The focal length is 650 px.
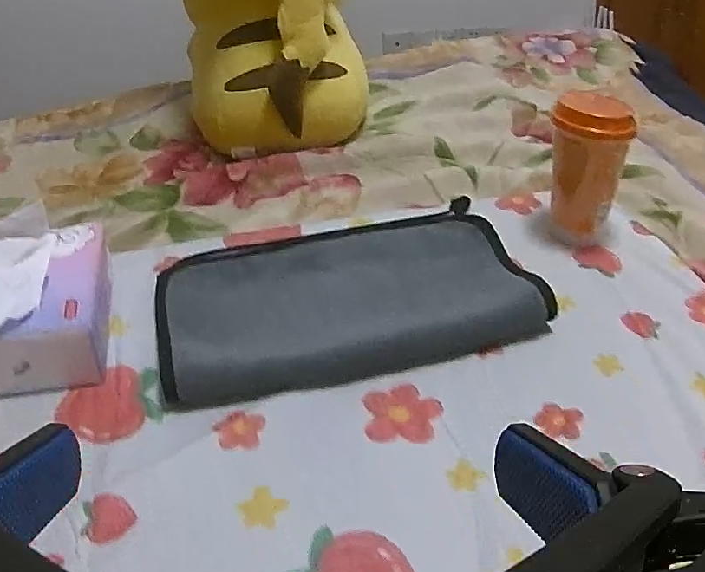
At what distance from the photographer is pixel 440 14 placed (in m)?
1.805

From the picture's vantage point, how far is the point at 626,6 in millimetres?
1752

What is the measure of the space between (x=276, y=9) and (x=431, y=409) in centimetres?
52.5

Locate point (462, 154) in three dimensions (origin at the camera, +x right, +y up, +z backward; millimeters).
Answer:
(139, 164, -791)

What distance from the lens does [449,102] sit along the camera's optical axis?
93.0cm

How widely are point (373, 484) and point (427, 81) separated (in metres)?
0.773

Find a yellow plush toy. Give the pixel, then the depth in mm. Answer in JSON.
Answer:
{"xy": [270, 11], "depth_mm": 722}

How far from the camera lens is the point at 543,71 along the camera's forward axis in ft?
3.436

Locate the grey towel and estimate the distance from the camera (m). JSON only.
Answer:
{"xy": [348, 315], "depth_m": 0.486}

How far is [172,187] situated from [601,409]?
53.0cm

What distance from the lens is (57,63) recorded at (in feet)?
5.097

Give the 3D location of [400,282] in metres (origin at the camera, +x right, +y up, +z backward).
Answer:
(0.039, 0.003, -0.524)

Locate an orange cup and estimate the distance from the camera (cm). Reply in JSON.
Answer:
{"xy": [590, 176], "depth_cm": 54.6}

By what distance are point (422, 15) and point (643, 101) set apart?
1005 mm

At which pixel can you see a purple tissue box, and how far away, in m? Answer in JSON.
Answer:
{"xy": [44, 315], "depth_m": 0.417}

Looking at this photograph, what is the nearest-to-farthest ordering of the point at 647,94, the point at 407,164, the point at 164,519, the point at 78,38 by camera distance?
1. the point at 164,519
2. the point at 407,164
3. the point at 647,94
4. the point at 78,38

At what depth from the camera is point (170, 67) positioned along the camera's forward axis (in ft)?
5.439

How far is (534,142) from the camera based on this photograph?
0.821 meters

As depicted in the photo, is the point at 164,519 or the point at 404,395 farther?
the point at 404,395

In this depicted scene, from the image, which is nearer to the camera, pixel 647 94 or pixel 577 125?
pixel 577 125

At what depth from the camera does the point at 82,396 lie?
431mm
